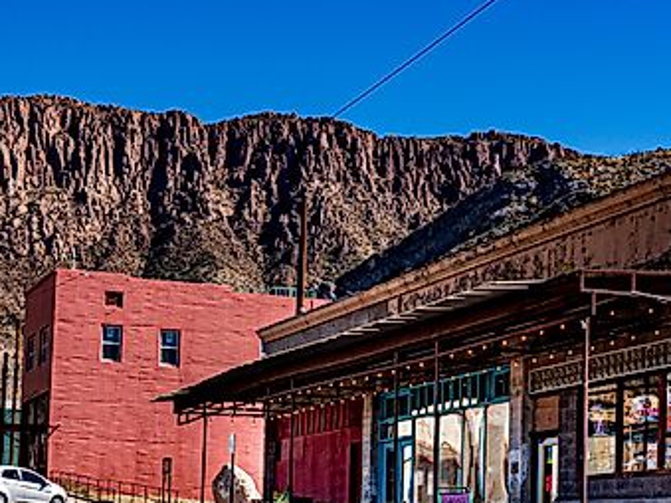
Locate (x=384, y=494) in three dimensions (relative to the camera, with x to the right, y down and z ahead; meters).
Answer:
(1.12, 5.50, 36.17)

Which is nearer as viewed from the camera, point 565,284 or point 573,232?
point 565,284

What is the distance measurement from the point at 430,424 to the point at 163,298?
3530cm

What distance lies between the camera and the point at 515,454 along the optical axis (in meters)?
28.8

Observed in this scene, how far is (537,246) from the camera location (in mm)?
29253

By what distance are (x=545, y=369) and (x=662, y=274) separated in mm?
6988

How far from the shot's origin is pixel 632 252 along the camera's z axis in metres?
25.7

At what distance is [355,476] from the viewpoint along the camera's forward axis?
3900 centimetres

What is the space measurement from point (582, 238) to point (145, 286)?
42271 millimetres

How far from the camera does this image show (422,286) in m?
35.8

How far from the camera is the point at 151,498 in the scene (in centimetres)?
6466

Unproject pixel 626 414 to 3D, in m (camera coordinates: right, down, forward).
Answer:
(4.64, 2.60, 25.37)

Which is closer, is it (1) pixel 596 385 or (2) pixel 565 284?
(2) pixel 565 284

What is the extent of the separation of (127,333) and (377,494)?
104ft

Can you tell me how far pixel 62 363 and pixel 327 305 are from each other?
77.8 ft

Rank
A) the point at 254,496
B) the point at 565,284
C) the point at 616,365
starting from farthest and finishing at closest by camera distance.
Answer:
the point at 254,496 > the point at 616,365 > the point at 565,284

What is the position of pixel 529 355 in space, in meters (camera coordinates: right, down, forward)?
(3.48, 1.86, 28.60)

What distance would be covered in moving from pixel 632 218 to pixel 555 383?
3493mm

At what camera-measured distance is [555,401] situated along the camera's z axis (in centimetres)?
2765

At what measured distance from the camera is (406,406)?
3519 centimetres

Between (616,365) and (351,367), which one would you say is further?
(351,367)

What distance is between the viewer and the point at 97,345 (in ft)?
218

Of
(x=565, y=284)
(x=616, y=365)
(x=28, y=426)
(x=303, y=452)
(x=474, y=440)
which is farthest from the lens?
(x=28, y=426)
